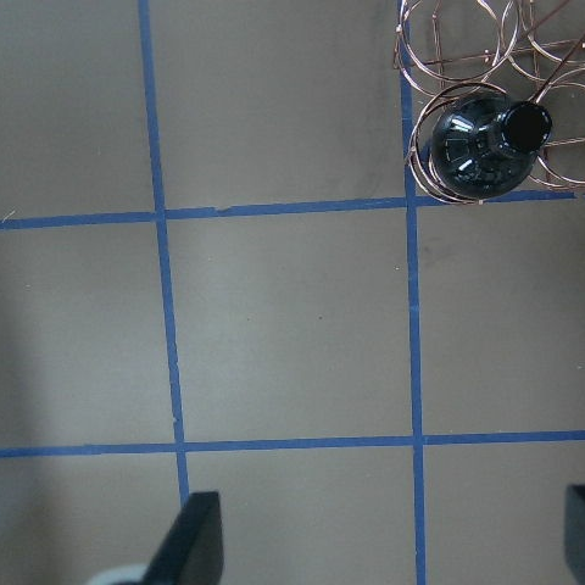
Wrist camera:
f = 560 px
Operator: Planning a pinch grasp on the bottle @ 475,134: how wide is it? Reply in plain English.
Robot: Approximately 7.0 centimeters.
